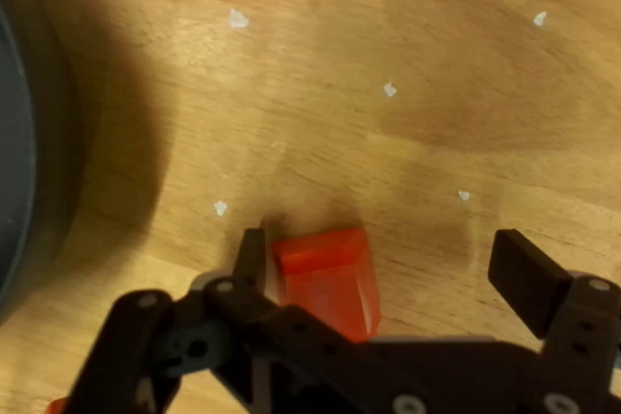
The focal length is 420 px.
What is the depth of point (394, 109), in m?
0.161
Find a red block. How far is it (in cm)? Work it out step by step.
Position in the image: (331, 287)
Opposite edges: (279, 296), (376, 280)
Size in pixels = √((376 − 279)² + (296 − 280)²) = 98 px
Real size ≈ 3.6 cm
Distance = focal length × real size / size in pixels = 420 × 3.6 / 98 = 15.4 cm
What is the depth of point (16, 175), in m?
0.170
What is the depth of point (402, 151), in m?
0.164
